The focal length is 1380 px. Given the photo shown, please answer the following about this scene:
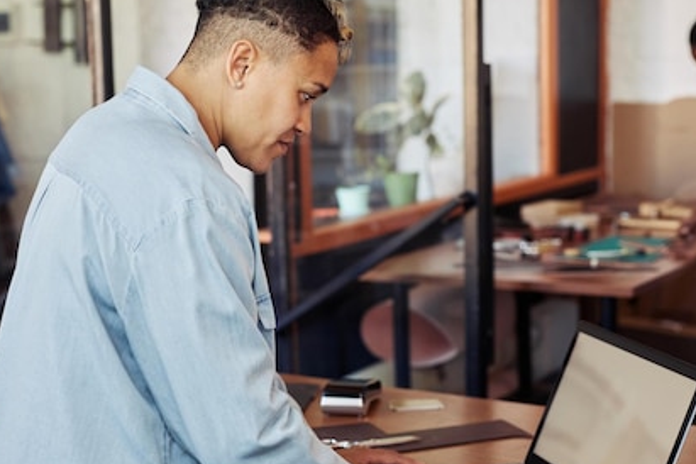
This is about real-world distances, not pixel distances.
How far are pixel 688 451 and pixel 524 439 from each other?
289mm

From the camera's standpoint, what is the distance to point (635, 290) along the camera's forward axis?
395 cm

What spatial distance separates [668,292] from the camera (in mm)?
5633

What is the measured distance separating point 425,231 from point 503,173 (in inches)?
60.3

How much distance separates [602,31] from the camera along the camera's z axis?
248 inches

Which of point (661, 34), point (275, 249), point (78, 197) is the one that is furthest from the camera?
point (661, 34)

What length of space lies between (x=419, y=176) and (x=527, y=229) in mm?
854

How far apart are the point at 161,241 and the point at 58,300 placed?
0.51 feet

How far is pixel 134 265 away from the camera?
158 cm

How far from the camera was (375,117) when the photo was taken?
4.42 metres

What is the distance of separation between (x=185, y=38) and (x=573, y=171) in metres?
2.14

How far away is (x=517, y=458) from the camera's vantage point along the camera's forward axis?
233cm

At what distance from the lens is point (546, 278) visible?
164 inches

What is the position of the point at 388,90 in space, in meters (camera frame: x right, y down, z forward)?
(0.13, -0.46, 4.49)

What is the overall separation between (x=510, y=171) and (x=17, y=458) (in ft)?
13.7

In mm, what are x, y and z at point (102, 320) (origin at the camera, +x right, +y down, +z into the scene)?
(-287, 104, 1620)

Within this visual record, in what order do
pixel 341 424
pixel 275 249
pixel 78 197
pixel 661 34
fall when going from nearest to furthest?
1. pixel 78 197
2. pixel 341 424
3. pixel 275 249
4. pixel 661 34

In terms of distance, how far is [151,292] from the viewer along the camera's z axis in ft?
5.15

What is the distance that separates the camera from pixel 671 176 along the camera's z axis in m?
6.02

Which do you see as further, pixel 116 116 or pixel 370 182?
pixel 370 182

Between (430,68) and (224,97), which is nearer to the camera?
(224,97)

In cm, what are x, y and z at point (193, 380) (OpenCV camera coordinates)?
(-17, 17, 157)

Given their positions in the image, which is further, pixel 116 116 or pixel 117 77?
pixel 117 77
